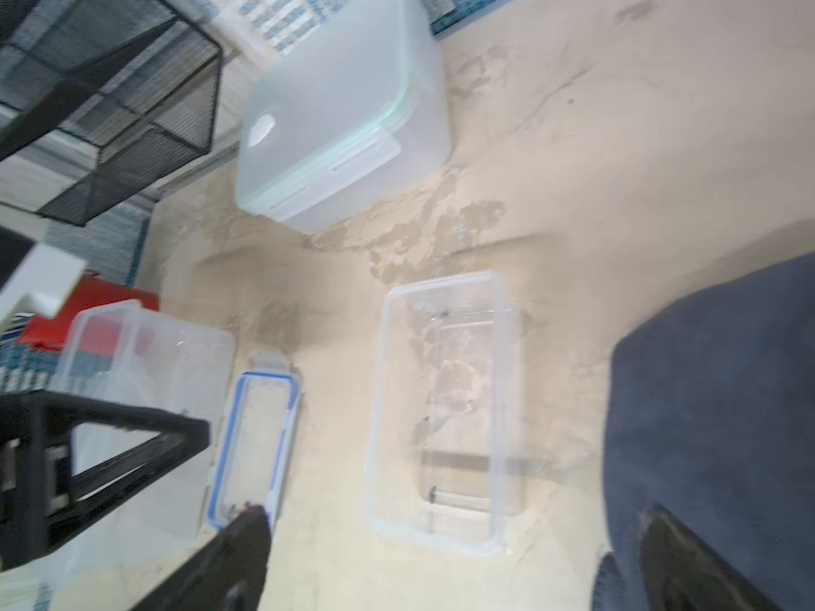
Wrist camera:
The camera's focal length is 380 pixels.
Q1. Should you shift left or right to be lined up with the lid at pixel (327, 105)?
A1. left

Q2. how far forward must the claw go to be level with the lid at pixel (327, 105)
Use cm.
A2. ~26.8 cm

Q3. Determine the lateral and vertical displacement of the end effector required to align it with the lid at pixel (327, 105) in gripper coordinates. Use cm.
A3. left: 10.1 cm; up: 9.5 cm

